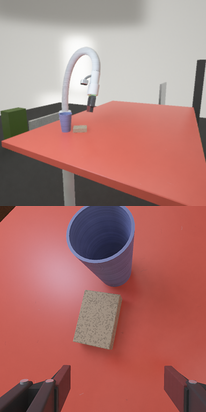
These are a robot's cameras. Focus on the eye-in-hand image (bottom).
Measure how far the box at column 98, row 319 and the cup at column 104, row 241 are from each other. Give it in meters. 0.10
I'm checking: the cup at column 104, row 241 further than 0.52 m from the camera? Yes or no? No
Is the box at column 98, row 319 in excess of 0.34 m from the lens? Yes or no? No
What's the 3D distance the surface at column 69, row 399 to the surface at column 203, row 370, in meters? 0.17
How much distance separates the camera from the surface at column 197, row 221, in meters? 0.24
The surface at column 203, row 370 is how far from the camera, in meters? 0.21
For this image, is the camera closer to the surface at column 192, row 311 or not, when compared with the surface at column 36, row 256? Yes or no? Yes
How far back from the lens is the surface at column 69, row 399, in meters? 0.23
